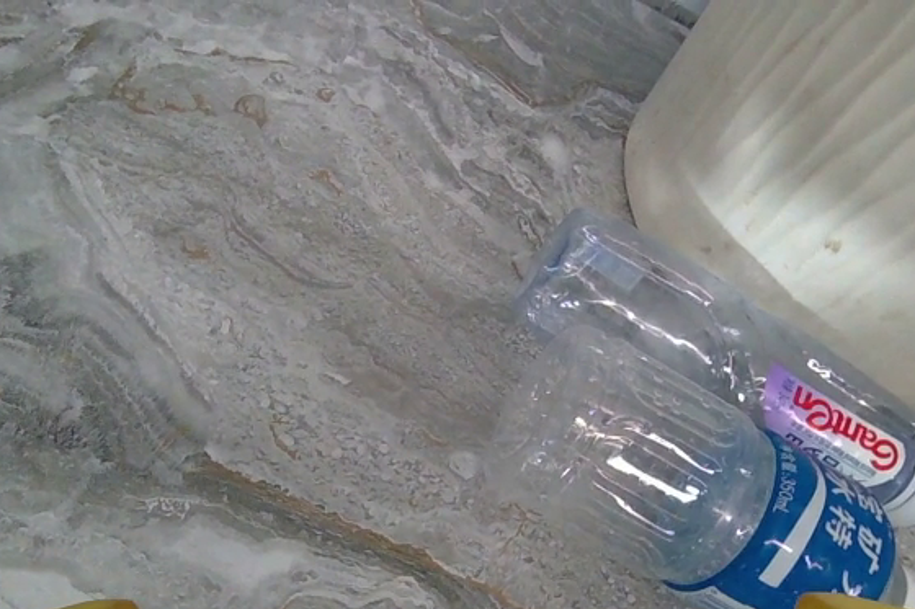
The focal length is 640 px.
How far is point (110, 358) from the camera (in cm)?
19.9
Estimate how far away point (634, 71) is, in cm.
36.5
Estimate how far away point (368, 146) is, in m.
0.27
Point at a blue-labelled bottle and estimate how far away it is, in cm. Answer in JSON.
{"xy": [644, 466], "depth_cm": 18.5}
